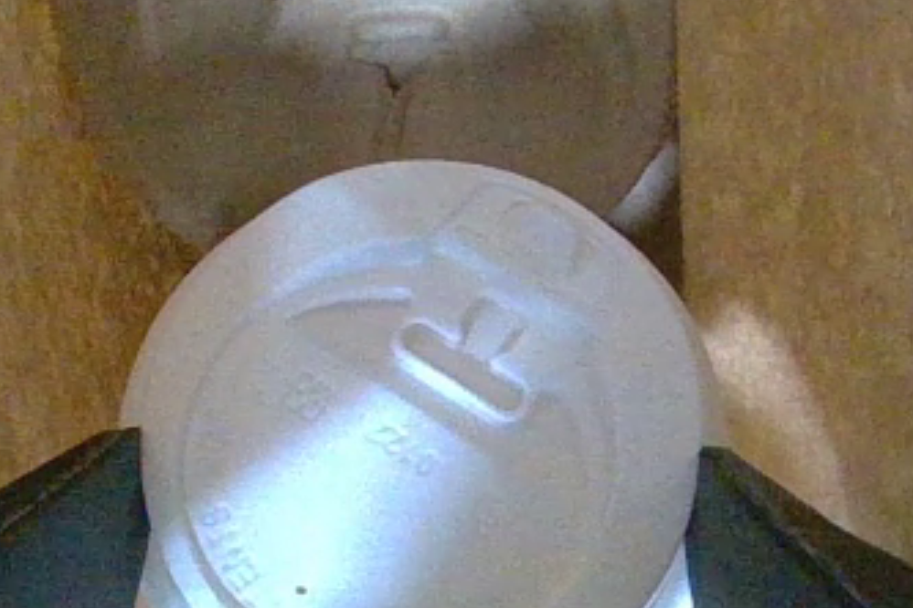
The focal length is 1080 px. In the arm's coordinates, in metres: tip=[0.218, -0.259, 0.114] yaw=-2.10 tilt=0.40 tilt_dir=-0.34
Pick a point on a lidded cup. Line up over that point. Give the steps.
Lidded cup: at (415, 412)
Spot straight below the gripper: (413, 464)
Gap right in the image ≈ 0.002 m
Gap up in the image ≈ 0.018 m
Image right, in the arm's axes = (cos(yaw), sin(yaw)) = (cos(-2.10), sin(-2.10)) = (-0.505, -0.863)
Image up, in the arm's axes = (-sin(yaw), cos(yaw)) = (0.863, -0.505)
Move = gap right * image right + gap up * image up = 0.002 * (-0.505, -0.863) + 0.018 * (0.863, -0.505) = (0.015, -0.011) m
New position = tip + move = (0.218, -0.259) + (0.015, -0.011) = (0.233, -0.270) m
Distance to move = sqrt(0.015^2 + (-0.011)^2) = 0.019 m
Lined up to begin with (within 0.02 m)? 0.019 < 0.02, so yes
